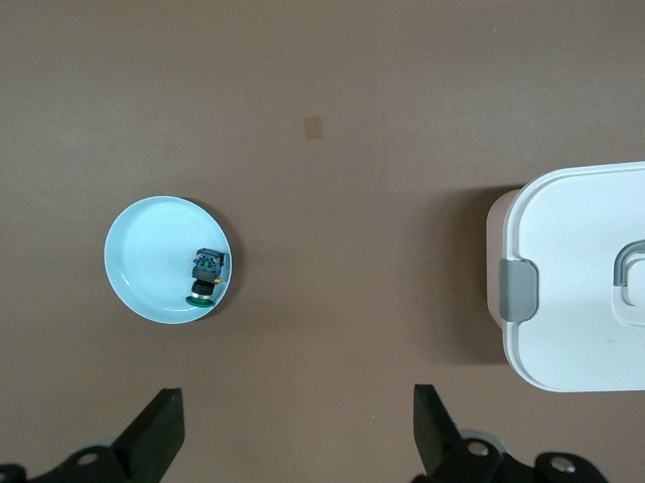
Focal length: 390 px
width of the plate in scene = 186 mm
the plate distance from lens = 566 mm
